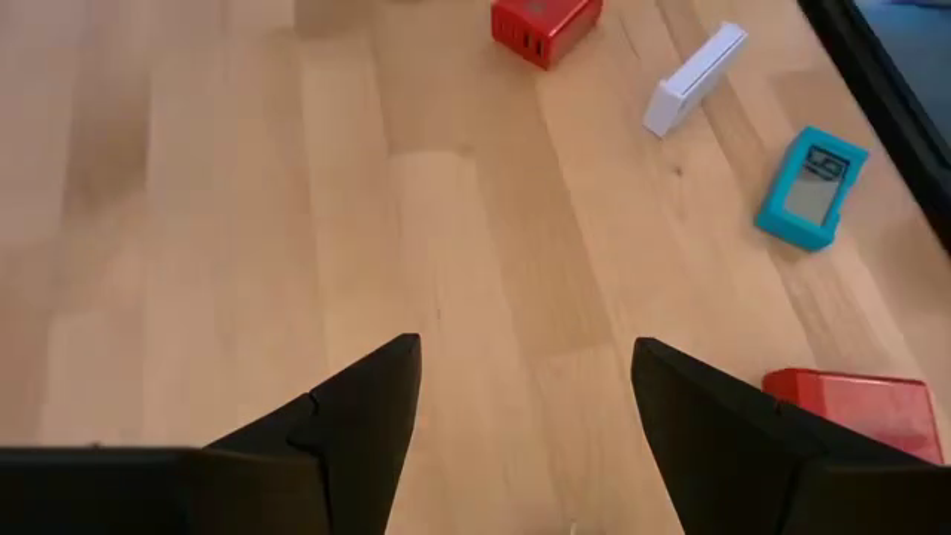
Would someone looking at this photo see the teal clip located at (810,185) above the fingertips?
yes
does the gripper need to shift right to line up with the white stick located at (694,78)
yes
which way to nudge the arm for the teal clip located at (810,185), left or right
right
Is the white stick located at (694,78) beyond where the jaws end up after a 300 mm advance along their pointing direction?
no
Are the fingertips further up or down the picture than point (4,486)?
up
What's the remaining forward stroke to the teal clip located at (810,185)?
roughly 16.0 cm
